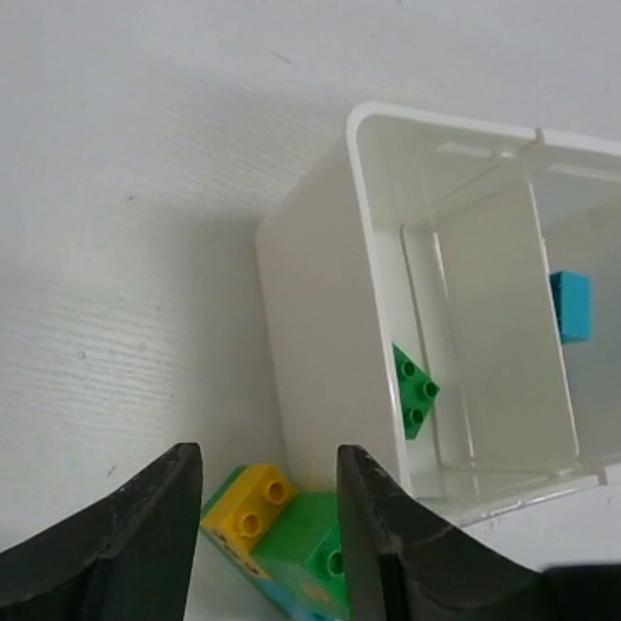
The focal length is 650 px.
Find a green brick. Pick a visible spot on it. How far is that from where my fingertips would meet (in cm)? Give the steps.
Where the fingertips would meet: pixel (277, 458), depth ≈ 14.9 cm
Green brick: pixel (302, 556), depth ≈ 21.1 cm
Ahead = object depth − fingertip depth = 21.1 − 14.9 = 6.2 cm
Right of the fingertips ≈ 0.5 cm
Down from the fingertips ≈ 3.9 cm
Straight-line distance = √(ahead² + right² + down²) = √(6.2² + 0.5² + 3.9²) = 7.3 cm
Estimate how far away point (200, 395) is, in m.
0.266
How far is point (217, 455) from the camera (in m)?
0.267
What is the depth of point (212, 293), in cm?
27.5
